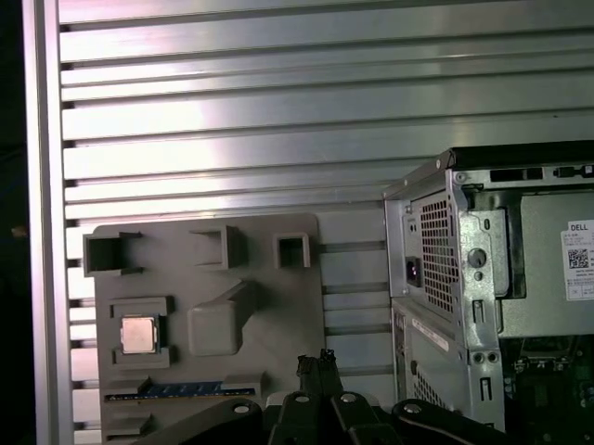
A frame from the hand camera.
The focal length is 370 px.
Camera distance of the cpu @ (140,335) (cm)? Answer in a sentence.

Seen from the camera, the cpu @ (140,335) lies at a depth of 33.8cm.

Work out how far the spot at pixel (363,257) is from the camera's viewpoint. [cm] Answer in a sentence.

Relative to the camera, the spot at pixel (363,257) sits at a depth of 35.5cm.

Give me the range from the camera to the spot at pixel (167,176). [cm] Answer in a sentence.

The distance between the camera and the spot at pixel (167,176) comes out to 36.3cm.

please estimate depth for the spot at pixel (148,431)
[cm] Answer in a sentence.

Relative to the camera, the spot at pixel (148,431) sits at a depth of 33.9cm.

